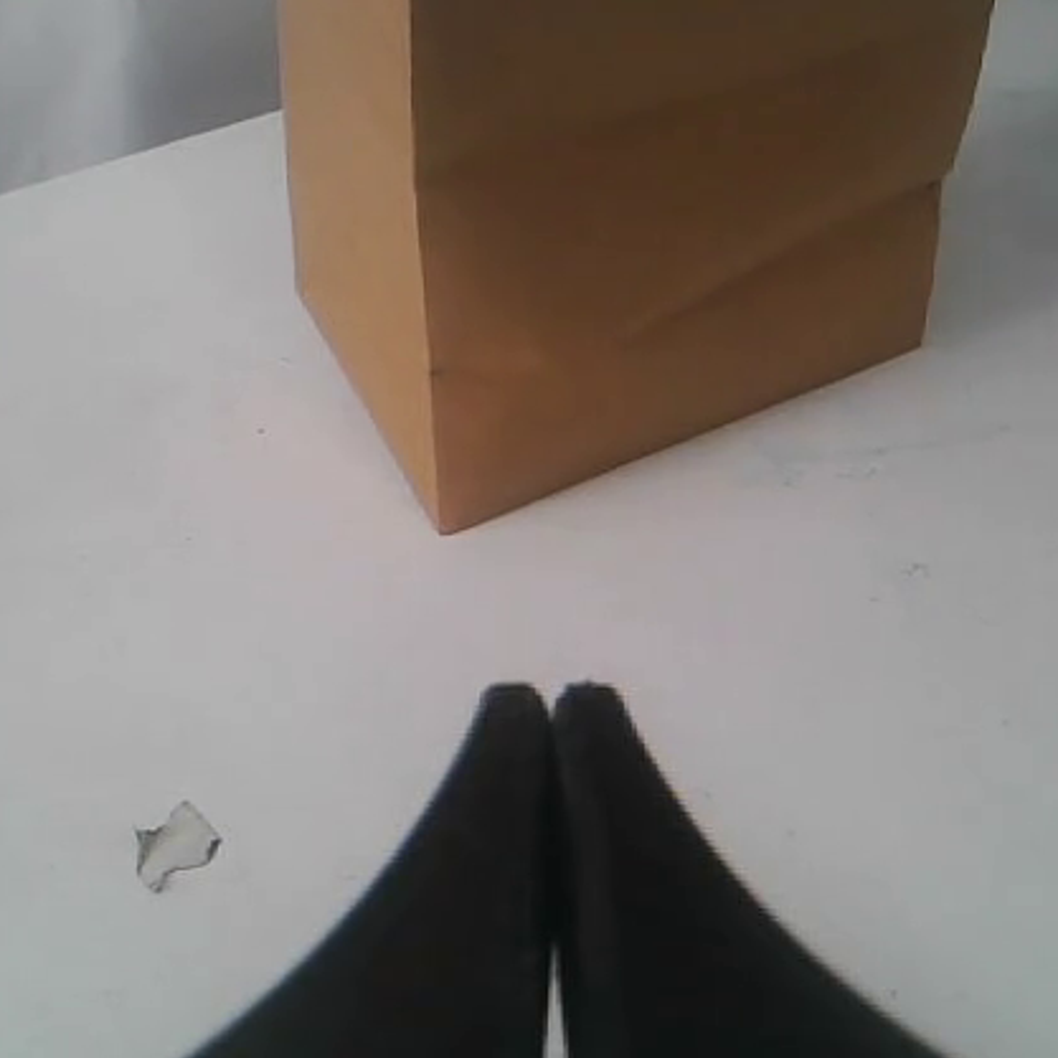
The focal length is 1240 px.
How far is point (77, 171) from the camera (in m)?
0.749
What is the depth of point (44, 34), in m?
0.757
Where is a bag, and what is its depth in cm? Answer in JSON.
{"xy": [638, 168], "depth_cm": 35.7}
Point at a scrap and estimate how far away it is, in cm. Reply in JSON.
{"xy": [178, 846], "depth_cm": 32.5}
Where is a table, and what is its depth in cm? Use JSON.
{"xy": [1044, 653], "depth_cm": 35.2}
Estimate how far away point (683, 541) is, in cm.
40.8
